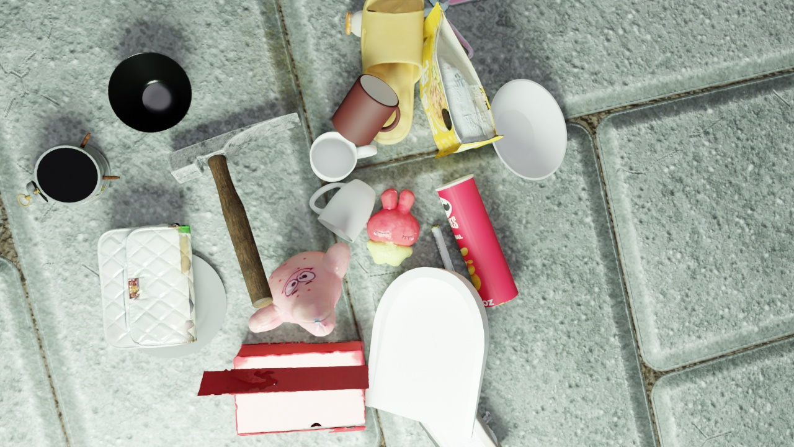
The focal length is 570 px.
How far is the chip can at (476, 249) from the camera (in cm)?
97.7
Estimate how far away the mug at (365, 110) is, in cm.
88.9
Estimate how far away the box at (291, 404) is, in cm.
104.5
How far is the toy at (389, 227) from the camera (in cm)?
96.8
